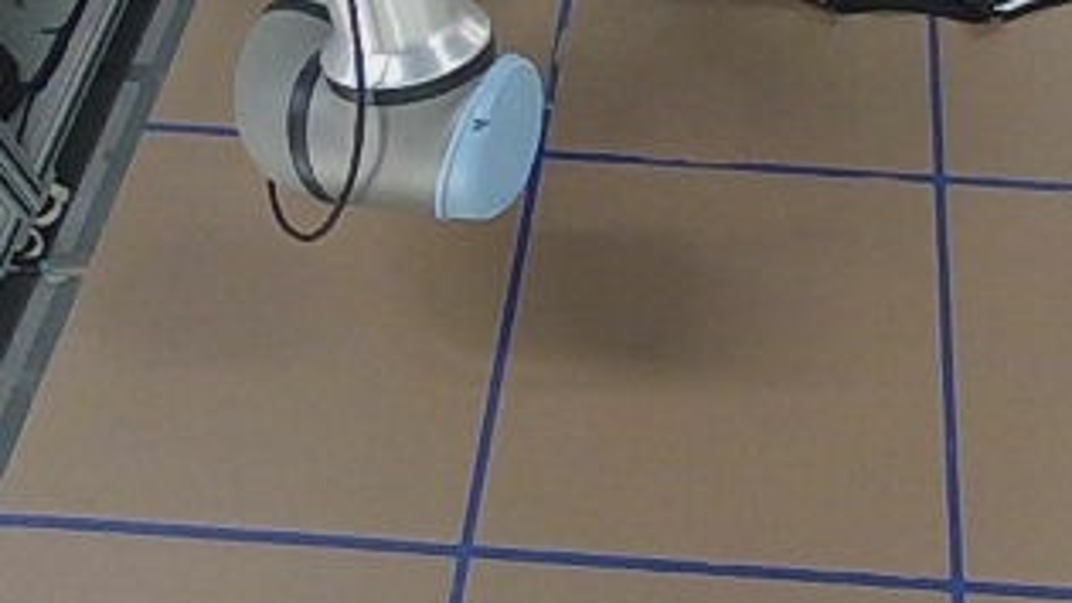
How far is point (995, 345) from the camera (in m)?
1.132
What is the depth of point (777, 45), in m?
1.335
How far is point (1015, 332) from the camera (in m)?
1.140
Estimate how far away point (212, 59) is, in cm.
131.7
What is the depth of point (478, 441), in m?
1.080
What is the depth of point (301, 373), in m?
1.117
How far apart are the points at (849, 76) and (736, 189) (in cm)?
18.9
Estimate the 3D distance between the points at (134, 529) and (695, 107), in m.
0.642
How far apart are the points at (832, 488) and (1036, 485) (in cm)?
17.2
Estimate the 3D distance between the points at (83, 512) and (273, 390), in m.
0.176
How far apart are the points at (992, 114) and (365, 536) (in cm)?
72.5
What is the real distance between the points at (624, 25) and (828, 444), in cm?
52.0
